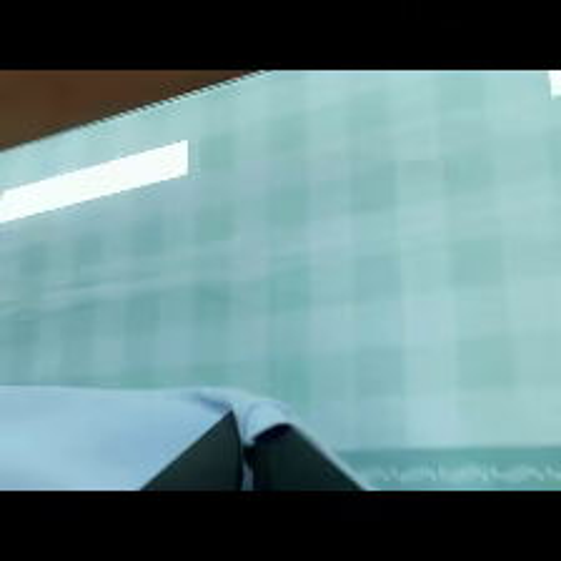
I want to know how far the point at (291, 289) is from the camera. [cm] About 51.6 cm
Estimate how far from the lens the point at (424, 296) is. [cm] About 46.3 cm
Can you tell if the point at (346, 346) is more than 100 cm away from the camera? No
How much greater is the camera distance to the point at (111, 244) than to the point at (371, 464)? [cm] About 17.9 cm
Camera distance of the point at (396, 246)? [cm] About 48.5 cm
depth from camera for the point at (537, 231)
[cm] About 44.1 cm
